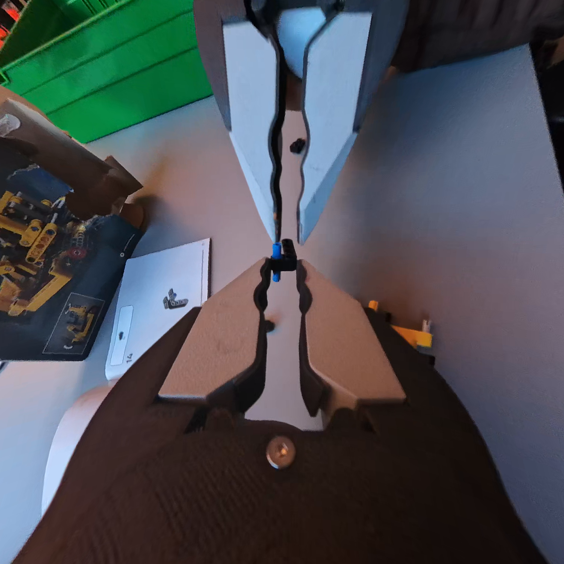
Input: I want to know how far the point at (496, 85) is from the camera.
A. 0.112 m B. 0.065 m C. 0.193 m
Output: C.
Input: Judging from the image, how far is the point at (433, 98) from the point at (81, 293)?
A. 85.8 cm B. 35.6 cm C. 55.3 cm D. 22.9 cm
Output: B.
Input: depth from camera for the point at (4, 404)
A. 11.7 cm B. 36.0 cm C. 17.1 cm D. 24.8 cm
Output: D.
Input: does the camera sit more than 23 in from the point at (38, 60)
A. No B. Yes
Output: A.
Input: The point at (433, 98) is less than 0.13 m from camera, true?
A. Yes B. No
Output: B.
